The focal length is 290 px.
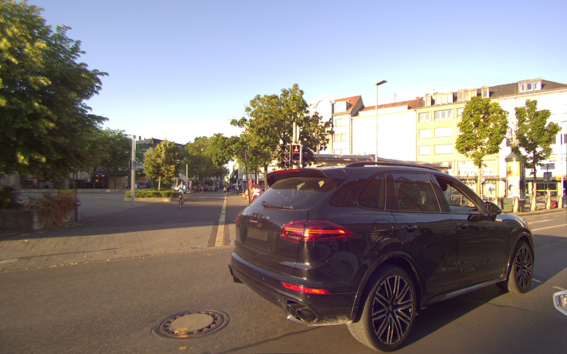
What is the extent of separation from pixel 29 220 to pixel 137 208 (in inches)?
393

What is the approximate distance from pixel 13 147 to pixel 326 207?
11.3 m

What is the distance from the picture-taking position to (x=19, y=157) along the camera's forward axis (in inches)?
336

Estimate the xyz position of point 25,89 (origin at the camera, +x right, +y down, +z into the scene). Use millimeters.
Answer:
(-7795, -2584, 8714)

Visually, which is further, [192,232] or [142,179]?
[142,179]

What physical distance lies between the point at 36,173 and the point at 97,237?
16.4 ft

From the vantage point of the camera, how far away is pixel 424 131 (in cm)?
5700

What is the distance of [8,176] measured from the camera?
8483mm

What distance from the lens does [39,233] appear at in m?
9.05

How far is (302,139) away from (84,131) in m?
13.8

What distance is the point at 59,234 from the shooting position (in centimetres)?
897

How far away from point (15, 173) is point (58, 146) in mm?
1429

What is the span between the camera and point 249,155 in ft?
86.0

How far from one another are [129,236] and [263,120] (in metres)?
10.9

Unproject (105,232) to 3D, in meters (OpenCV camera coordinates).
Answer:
(-5.92, 1.69, 9.56)

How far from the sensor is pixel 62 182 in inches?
406

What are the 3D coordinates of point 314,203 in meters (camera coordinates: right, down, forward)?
(0.24, 0.19, 2.37)

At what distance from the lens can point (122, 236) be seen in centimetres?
905

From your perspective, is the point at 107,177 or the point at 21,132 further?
the point at 107,177

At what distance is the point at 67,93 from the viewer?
9.06 m

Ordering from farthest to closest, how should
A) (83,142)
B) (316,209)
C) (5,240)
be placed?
(83,142)
(5,240)
(316,209)

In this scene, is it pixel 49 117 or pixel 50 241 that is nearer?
pixel 50 241

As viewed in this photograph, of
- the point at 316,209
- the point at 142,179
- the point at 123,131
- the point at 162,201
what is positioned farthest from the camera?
the point at 142,179
